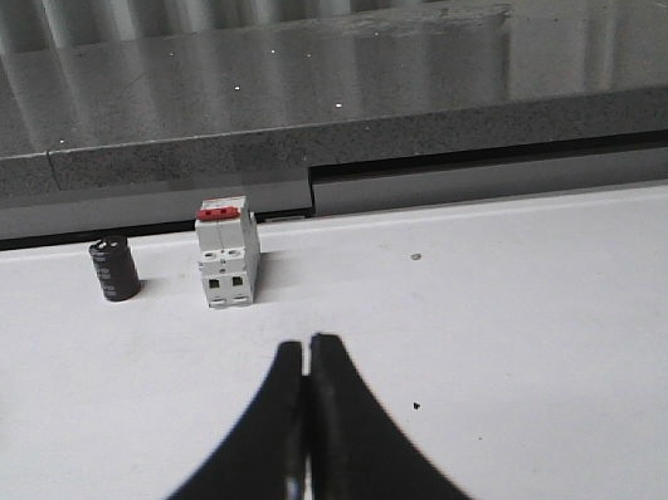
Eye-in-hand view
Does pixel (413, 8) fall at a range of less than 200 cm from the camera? yep
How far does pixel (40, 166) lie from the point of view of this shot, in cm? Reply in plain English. Pixel (40, 166) is at a depth of 54.8 cm.
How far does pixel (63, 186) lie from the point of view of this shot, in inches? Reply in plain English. The z-distance from the camera to pixel (63, 186) is 22.1 in.
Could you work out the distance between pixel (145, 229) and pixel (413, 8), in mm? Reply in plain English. As the crow flies, pixel (145, 229) to pixel (413, 8) is 612 mm.
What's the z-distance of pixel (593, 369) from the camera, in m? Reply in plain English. The depth of pixel (593, 369) is 0.379 m.
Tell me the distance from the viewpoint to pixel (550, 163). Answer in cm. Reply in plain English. Pixel (550, 163) has a depth from the camera of 57.5 cm.
